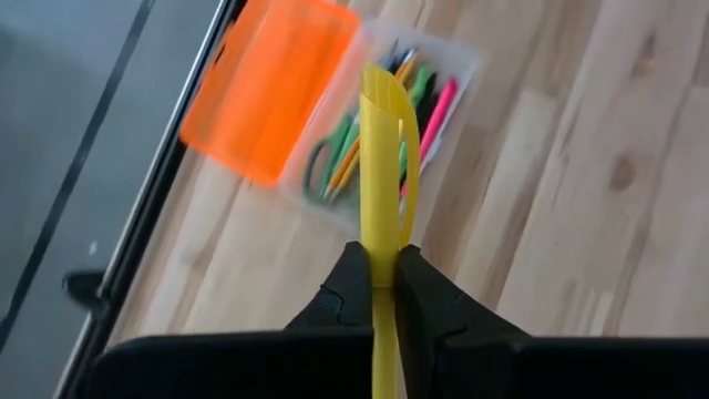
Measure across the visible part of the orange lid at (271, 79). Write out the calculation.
True size ~ 12.6 cm
Opposite edges: (217, 51), (316, 103)
Size in the image = sqrt((316 - 217)**2 + (103 - 51)**2) = 112 px
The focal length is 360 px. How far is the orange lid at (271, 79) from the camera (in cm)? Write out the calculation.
Depth = focal length * true size / size in the image = 360 * 12.6 / 112 = 40.5 cm
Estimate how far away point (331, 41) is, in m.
0.424
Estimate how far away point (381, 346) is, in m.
0.098
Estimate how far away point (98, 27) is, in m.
1.776
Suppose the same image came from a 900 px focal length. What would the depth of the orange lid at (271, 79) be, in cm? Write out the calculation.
Depth = focal length * true size / size in the image = 900 * 12.6 / 112 = 101.2 cm
